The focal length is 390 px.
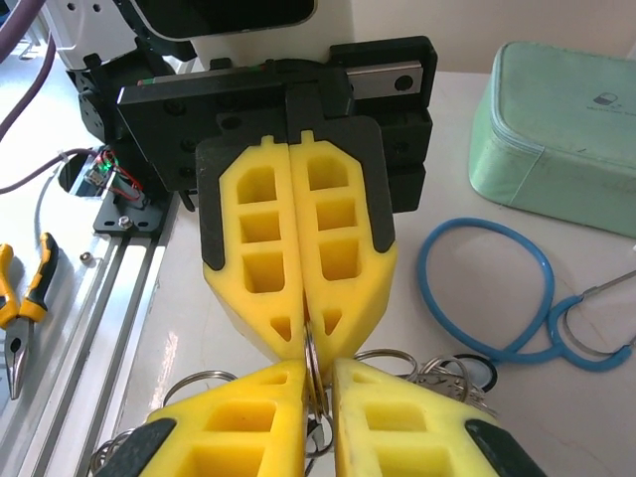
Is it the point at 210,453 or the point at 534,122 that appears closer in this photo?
the point at 210,453

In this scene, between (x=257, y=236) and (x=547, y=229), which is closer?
(x=257, y=236)

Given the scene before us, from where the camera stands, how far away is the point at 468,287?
38.4cm

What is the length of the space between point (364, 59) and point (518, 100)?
37.8 centimetres

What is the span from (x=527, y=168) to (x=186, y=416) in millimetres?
431

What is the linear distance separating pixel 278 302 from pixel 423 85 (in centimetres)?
9.1

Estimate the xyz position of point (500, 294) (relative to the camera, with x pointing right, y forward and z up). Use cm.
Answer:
(18.0, 38.0, -5.5)

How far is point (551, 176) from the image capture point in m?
0.40

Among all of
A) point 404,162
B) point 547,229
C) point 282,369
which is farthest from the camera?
point 547,229

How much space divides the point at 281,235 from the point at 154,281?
12.35 inches

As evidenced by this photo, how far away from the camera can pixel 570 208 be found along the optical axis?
1.387 feet

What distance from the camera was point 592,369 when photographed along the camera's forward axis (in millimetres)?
334

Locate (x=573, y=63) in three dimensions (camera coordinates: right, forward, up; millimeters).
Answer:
(325, 487, 221)

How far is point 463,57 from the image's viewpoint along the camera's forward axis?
0.67 metres

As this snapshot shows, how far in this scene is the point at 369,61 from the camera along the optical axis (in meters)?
0.13

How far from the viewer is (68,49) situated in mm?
315

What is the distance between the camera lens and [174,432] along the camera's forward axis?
0.06m

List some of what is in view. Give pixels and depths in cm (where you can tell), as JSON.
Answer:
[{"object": "blue stethoscope", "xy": [549, 288], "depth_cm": 38.2}, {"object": "mint green case", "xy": [561, 129], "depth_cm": 40.4}, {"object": "thin silver keyring", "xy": [313, 370]}]
